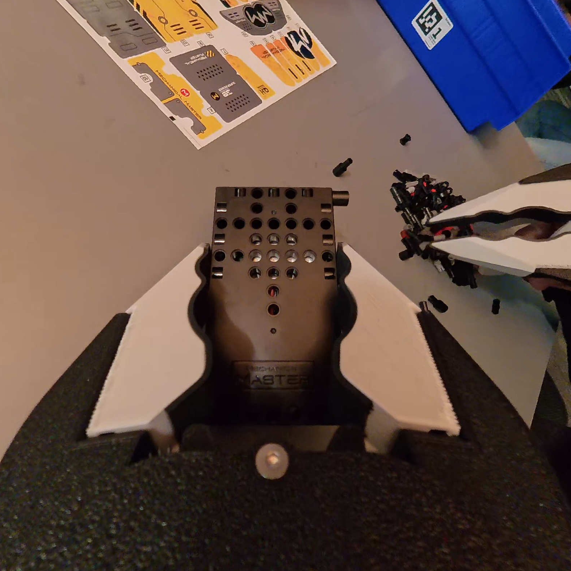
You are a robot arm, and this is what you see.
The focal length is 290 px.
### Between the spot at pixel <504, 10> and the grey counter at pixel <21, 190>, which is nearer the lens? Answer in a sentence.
Depth-wise, of the grey counter at pixel <21, 190> and the spot at pixel <504, 10>, the nearer is the grey counter at pixel <21, 190>.

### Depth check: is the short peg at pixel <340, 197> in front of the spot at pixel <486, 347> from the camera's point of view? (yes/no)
yes

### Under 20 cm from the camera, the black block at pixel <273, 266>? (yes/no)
yes

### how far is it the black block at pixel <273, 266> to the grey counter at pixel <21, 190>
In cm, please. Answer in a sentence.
The black block at pixel <273, 266> and the grey counter at pixel <21, 190> sit about 11.0 cm from each other.

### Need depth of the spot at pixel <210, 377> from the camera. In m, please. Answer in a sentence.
From the viewpoint of this photo, the spot at pixel <210, 377> is 0.072 m away.

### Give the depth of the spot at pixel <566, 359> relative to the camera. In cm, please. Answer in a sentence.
The estimated depth of the spot at pixel <566, 359> from the camera is 38.1 cm.

